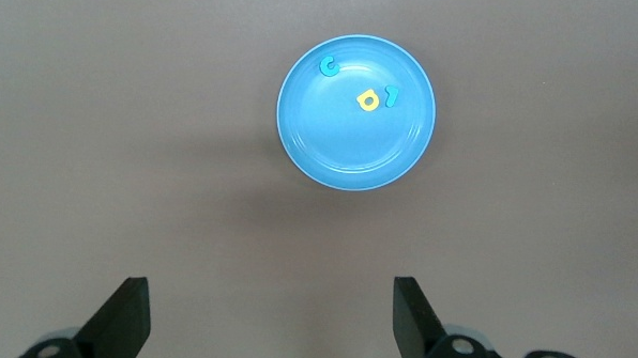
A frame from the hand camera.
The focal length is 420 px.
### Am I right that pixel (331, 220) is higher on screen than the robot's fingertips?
yes

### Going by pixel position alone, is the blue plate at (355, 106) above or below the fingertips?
above

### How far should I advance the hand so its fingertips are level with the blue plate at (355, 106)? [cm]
~37.5 centimetres

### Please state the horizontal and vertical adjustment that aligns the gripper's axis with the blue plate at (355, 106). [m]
0.083 metres right, 0.060 metres up

